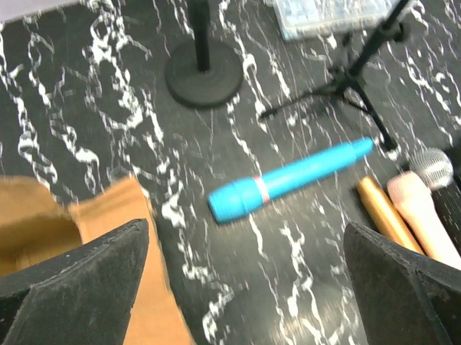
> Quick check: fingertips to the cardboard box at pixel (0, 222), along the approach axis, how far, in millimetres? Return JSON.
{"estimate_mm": 73}
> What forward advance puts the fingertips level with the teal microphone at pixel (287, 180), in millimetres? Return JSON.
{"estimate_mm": 191}
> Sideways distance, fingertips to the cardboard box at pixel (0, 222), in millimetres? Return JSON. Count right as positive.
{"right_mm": -210}
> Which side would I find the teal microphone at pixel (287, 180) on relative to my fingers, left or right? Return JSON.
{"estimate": "right"}
